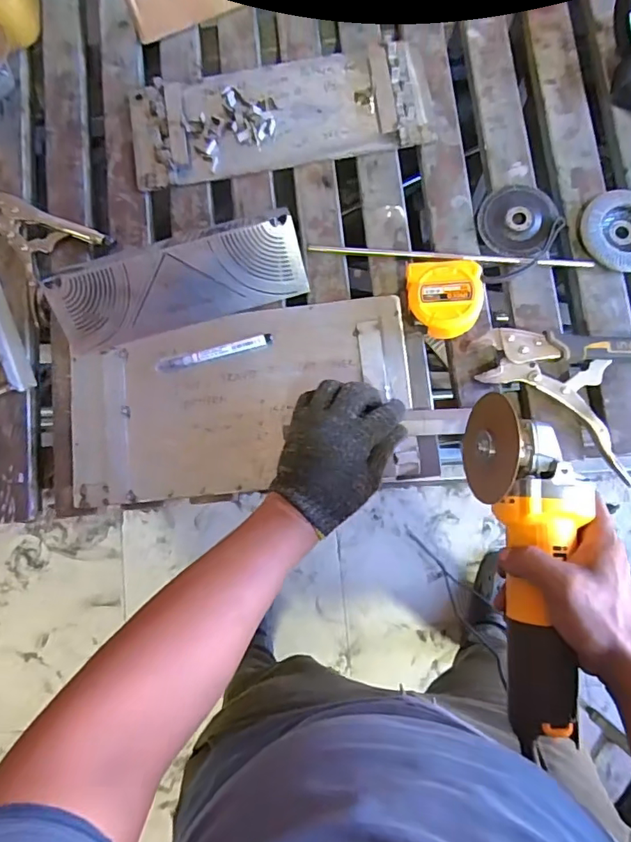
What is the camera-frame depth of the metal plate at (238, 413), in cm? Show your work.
Edge pixels: (72, 426), (410, 385)
Real size across the view ≈ 37.8 cm
Apparent size = √((410 - 72)² + (426 - 385)²) = 340 px
Focal length ≈ 500 px
Depth = focal length × real size / apparent size = 500 × 37.8 / 340 = 55.6 cm
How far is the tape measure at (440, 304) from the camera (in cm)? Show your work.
Edge pixels: (445, 259), (445, 340)
Real size across the view ≈ 8.8 cm
Apparent size = 340 - 259 = 81 px
Depth = focal length × real size / apparent size = 500 × 8.8 / 81 = 54.3 cm
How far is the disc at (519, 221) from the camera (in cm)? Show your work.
Edge pixels: (476, 221), (563, 221)
Real size across the view ≈ 9.8 cm
Apparent size = 563 - 476 = 87 px
Depth = focal length × real size / apparent size = 500 × 9.8 / 87 = 56.3 cm
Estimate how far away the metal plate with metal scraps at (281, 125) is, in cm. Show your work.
Edge pixels: (133, 140), (428, 90)
Real size across the view ≈ 35.7 cm
Apparent size = √((428 - 133)² + (140 - 90)²) = 299 px
Depth = focal length × real size / apparent size = 500 × 35.7 / 299 = 59.7 cm
